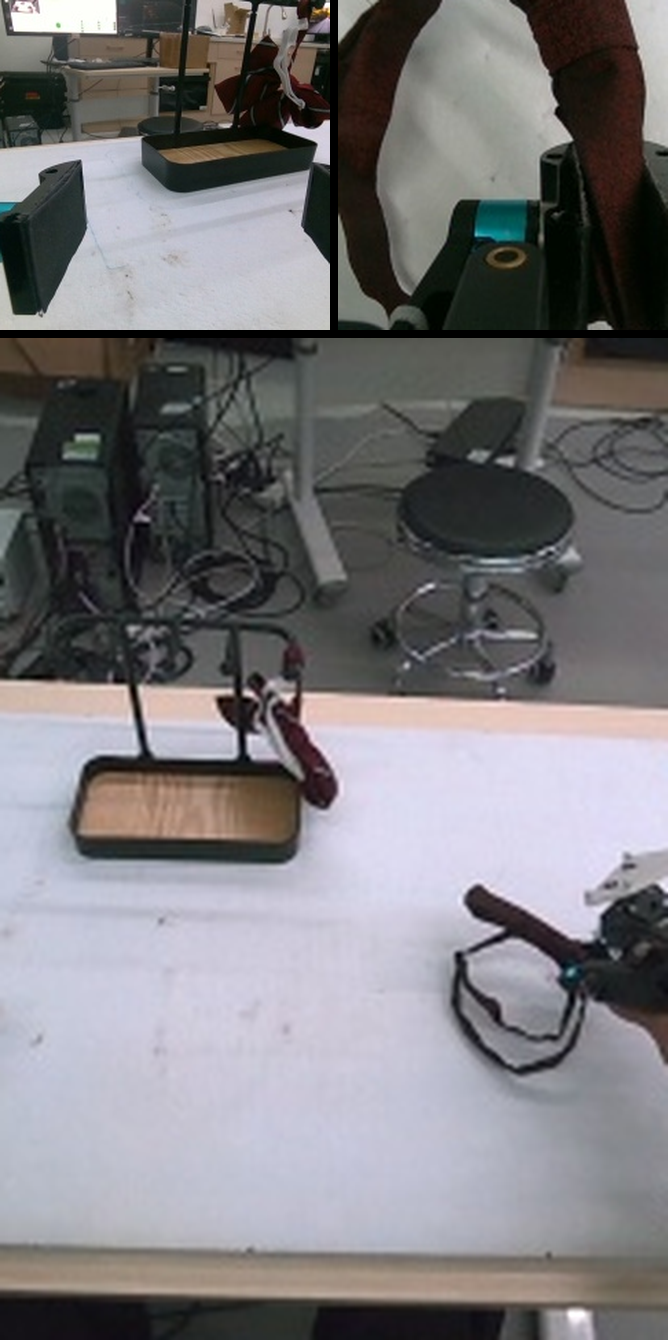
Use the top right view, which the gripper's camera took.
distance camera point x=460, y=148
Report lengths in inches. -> Approx. 5.9 in
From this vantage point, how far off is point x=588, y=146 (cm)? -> Approx. 8.7 cm
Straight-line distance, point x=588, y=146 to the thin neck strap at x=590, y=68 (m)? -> Approx. 0.014 m
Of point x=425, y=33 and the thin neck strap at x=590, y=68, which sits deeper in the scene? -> Point x=425, y=33
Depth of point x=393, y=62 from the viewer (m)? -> Approx. 0.154 m
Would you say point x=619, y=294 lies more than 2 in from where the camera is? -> Yes
